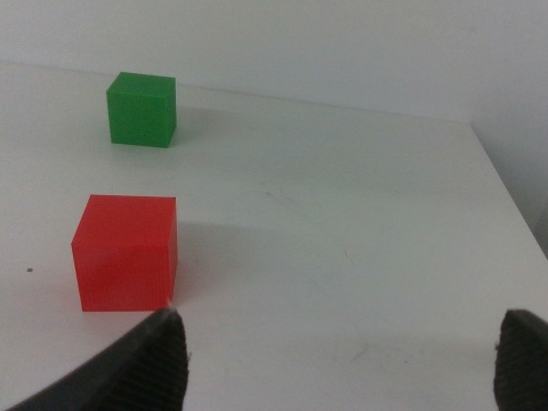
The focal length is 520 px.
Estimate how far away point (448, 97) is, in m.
0.640
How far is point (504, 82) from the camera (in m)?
0.628
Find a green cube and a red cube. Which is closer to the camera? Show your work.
Green cube: at (142, 109), depth ≈ 46.9 cm
Red cube: at (126, 251), depth ≈ 29.0 cm
Comparison: 29.0 < 46.9
Answer: red cube
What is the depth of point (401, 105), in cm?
64.7
